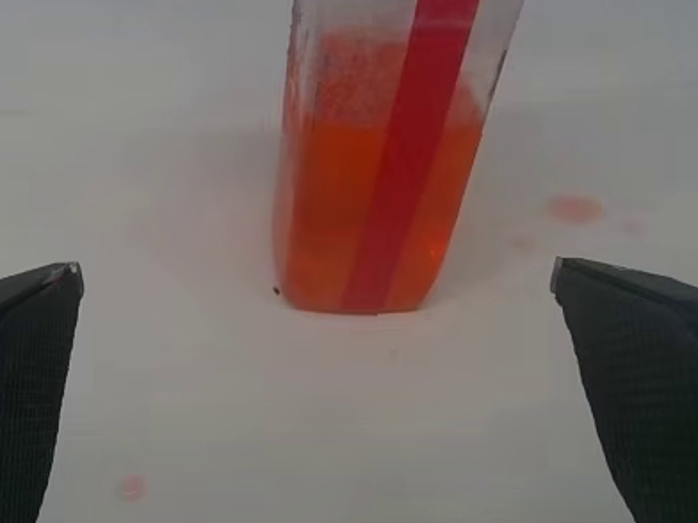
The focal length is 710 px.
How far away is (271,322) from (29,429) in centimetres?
11.3

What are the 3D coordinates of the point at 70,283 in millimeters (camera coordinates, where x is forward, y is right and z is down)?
(97, -40, 3)

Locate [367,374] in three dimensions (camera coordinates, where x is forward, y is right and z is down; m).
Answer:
(0.182, 0.004, 0.028)

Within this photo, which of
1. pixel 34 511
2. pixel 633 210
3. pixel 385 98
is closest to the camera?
pixel 34 511

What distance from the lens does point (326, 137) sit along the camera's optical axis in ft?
0.498

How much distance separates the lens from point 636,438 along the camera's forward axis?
0.088 meters

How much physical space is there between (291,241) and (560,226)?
101 mm

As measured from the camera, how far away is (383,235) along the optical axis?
0.173m

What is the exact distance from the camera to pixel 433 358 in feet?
0.621

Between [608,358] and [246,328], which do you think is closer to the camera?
[608,358]

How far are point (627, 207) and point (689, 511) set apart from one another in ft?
0.609

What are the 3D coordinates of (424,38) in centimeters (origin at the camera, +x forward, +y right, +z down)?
(13.8, 1.5, -4.4)

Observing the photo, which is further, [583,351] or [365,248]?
[365,248]

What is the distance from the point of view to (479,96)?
15.0 centimetres

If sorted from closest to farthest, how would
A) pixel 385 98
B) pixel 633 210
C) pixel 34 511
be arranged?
pixel 34 511 → pixel 385 98 → pixel 633 210

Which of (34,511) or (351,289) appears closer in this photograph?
(34,511)

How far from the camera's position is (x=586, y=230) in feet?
0.777

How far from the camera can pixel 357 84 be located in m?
0.143

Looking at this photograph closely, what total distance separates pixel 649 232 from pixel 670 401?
0.568ft

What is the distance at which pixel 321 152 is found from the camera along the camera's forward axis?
155 millimetres

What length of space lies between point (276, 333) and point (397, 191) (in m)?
0.052

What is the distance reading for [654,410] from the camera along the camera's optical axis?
0.084 meters
